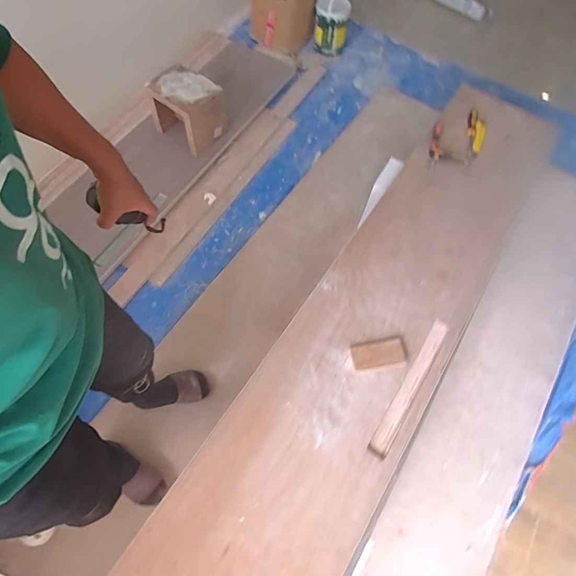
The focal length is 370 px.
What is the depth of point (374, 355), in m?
0.940
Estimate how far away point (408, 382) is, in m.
0.933
